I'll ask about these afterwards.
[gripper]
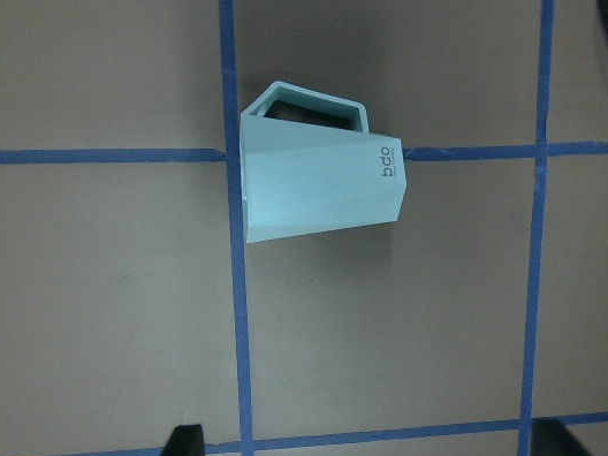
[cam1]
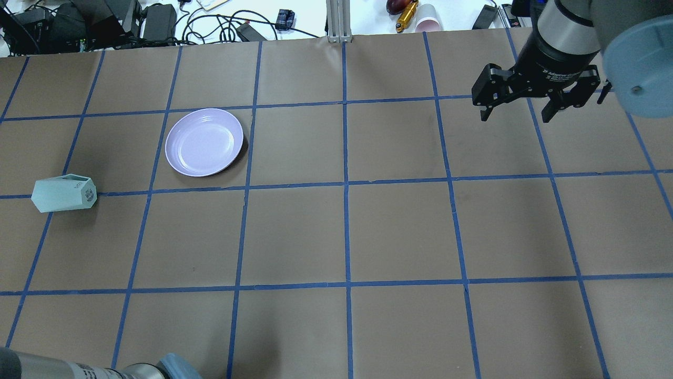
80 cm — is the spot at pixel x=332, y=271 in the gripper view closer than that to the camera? yes
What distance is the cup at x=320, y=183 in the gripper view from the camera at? 33.7 cm
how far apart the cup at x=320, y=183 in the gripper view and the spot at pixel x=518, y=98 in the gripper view 18.8 cm
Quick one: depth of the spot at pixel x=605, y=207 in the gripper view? 43.4 cm
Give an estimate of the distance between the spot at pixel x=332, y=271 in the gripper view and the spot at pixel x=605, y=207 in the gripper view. 23.3 cm
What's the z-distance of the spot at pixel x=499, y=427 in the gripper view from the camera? 46.1 cm
